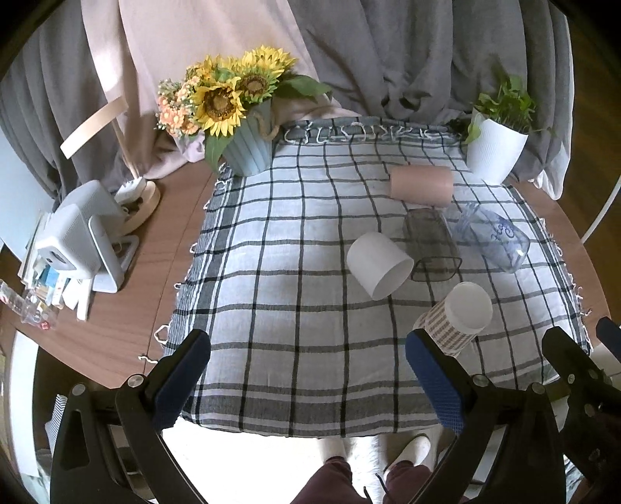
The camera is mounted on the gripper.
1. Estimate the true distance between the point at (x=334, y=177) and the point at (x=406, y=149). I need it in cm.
approx. 22.3 cm
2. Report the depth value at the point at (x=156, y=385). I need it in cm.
approx. 6.3 cm
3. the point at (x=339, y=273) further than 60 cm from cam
no
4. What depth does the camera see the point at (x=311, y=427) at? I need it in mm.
approx. 220 mm
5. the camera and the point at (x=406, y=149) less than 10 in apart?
no
